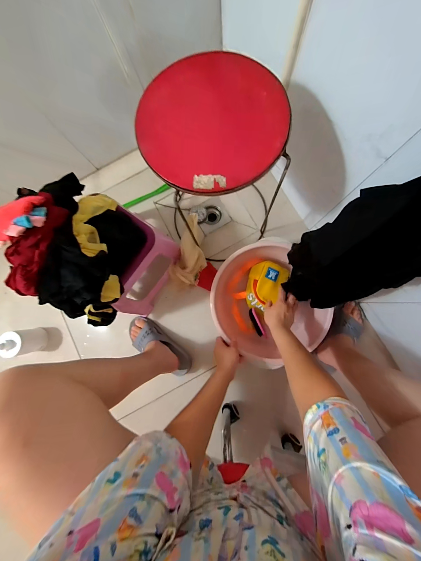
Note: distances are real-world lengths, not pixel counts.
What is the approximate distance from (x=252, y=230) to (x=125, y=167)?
1.858 ft

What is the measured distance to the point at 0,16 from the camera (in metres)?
0.44

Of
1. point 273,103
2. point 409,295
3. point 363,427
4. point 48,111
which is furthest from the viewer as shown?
point 48,111

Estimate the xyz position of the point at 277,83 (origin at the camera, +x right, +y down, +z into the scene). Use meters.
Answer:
(0.120, -0.356, 0.369)

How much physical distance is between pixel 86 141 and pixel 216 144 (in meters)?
0.64

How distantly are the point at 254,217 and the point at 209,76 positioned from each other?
0.48 metres

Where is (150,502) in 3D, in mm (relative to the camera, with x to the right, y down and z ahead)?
(-72, 269, 275)

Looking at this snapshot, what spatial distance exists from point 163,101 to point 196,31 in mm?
496

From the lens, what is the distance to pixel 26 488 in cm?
29.6

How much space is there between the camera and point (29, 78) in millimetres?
560

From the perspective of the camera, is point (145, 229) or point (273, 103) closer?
point (273, 103)

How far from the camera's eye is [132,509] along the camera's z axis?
25.9 cm

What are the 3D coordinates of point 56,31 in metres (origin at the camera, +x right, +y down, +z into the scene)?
(-0.361, -0.590, 0.493)

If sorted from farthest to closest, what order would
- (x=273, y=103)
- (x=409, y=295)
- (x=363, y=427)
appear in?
(x=409, y=295) → (x=273, y=103) → (x=363, y=427)

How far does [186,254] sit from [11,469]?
555 mm

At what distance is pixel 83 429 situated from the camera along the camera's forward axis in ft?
1.16

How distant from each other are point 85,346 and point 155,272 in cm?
37.7

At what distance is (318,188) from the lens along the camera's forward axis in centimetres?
62.6

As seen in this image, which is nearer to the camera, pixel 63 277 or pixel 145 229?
pixel 63 277

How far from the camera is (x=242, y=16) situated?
0.64 m

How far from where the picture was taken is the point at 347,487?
0.24 metres

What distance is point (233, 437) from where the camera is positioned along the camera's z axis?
2.452ft

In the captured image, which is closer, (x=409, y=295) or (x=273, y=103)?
(x=273, y=103)
